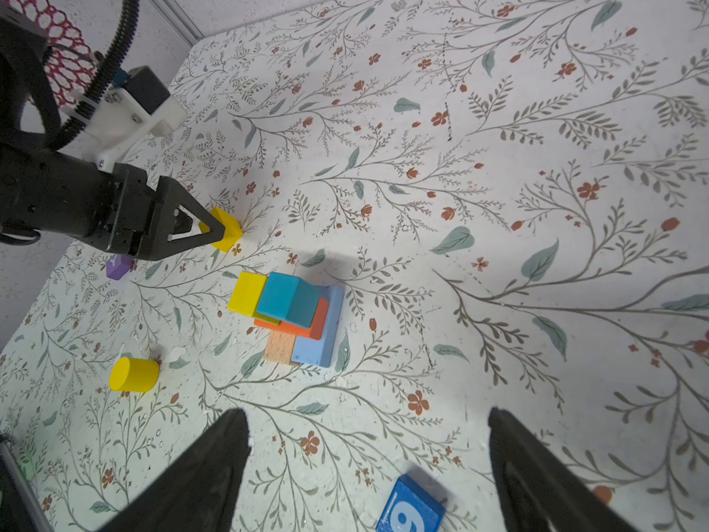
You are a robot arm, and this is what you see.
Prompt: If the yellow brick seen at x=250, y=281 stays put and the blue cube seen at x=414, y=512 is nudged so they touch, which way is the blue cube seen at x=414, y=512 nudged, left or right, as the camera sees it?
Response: left

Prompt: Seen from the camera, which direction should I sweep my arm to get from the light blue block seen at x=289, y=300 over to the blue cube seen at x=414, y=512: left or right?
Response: right

